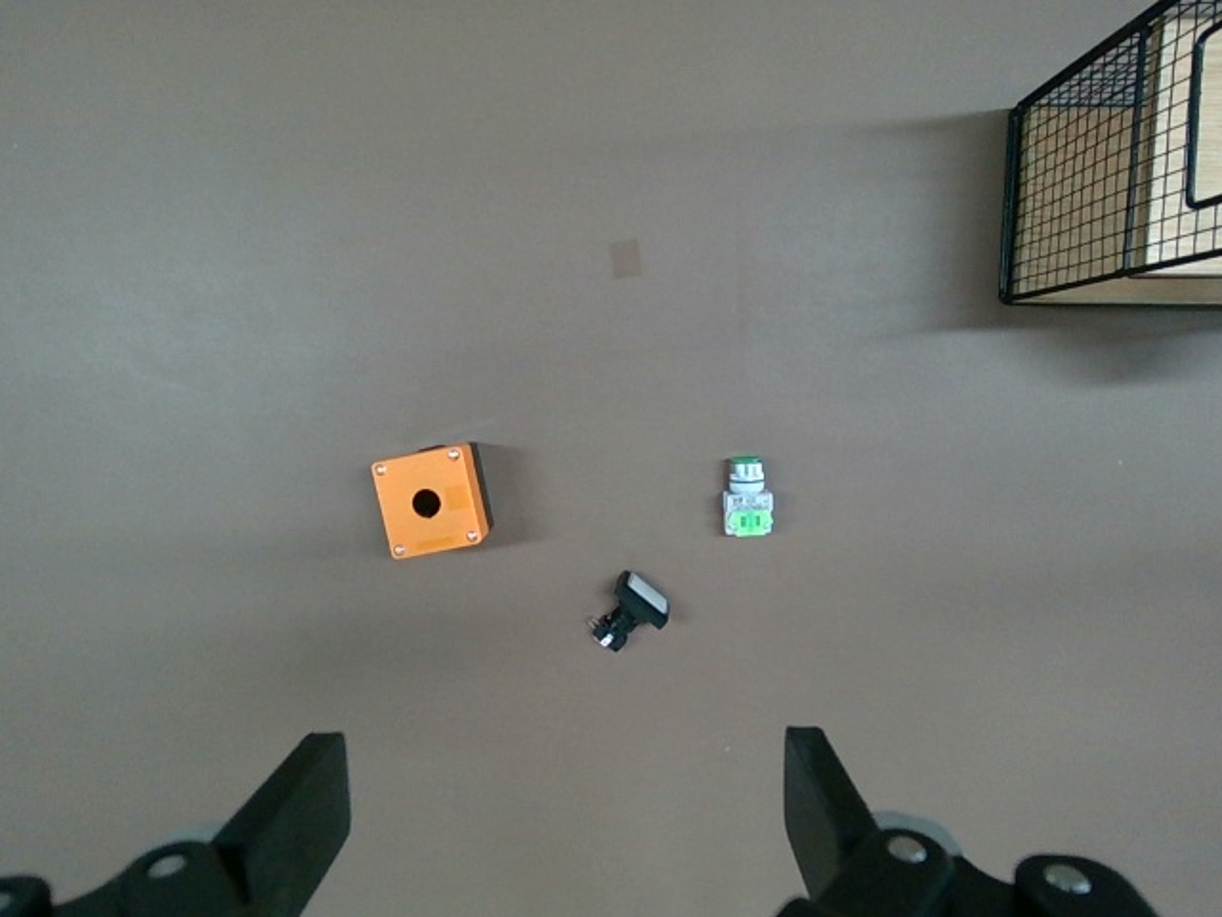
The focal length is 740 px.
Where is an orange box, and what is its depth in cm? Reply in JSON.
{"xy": [430, 491], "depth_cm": 56.7}
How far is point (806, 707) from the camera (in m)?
0.649
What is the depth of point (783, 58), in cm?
59.1
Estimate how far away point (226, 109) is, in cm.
59.1
